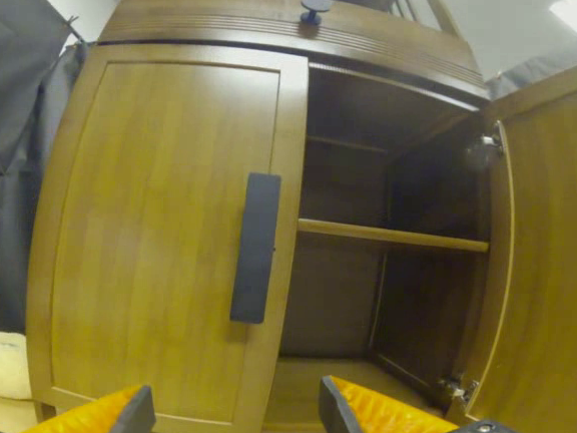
Comparing the dark vertical handle at (255,247) with the inner shelf at (388,237), the nearer to the camera is the dark vertical handle.
Comparing the wooden shoe cabinet at (287,26) with the spot at pixel (341,258), the nearer to the camera is the wooden shoe cabinet at (287,26).
Relative to the camera, the spot at pixel (106,68) sits at a depth of thirty-one centimetres.
Between the spot at pixel (101,328) and the spot at pixel (293,122), the object deeper in the scene is the spot at pixel (293,122).
